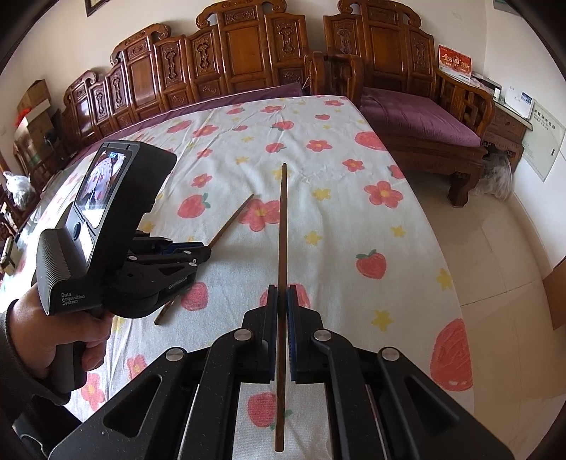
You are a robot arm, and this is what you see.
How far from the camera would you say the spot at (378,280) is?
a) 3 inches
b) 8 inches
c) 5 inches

b)

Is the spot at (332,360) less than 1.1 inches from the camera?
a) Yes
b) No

b)

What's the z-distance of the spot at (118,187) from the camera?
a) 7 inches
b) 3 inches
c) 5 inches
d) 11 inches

b)

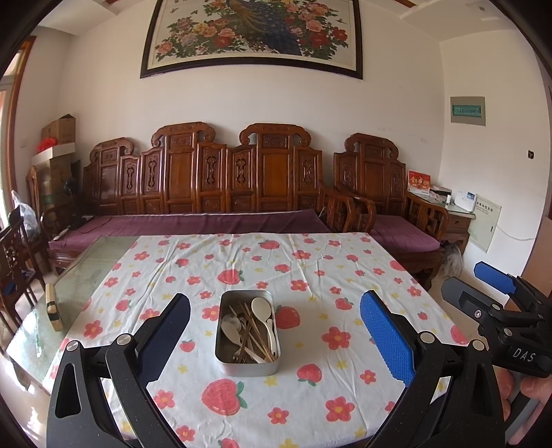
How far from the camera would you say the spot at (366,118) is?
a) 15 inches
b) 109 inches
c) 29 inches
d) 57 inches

d)

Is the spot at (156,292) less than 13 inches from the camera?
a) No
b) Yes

a)

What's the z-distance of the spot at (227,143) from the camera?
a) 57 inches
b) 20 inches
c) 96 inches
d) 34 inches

a)

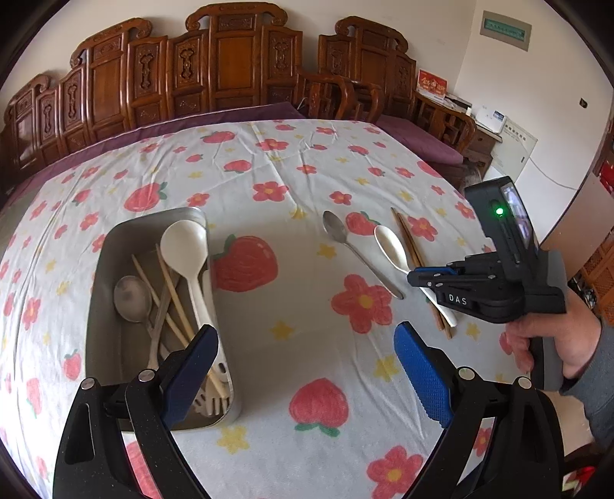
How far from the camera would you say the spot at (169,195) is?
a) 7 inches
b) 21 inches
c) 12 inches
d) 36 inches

c)

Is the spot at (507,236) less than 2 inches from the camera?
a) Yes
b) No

b)

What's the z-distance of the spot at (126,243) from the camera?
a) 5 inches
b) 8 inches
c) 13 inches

b)

